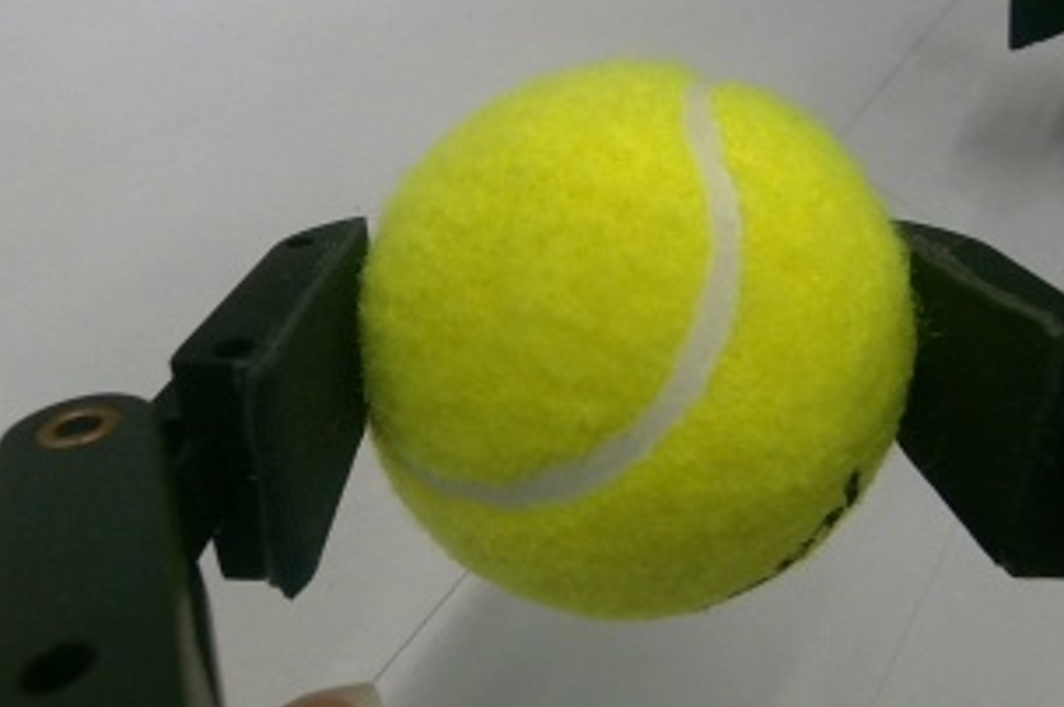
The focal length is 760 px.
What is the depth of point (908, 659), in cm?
18.4
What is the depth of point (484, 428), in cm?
8.4
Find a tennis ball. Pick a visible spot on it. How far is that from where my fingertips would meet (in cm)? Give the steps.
Where the fingertips would meet: at (607, 306), depth ~ 10.8 cm
Tennis ball: at (638, 306), depth ~ 7.8 cm
Forward = object depth - fingertip depth = 7.8 - 10.8 = -3.0 cm
Right of the fingertips ~ 0.2 cm
Down from the fingertips ~ 0.1 cm
Total distance = sqrt(forward**2 + right**2 + down**2) = sqrt((-3.0)**2 + 0.2**2 + 0.1**2) = 3.0 cm
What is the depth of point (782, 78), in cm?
29.4
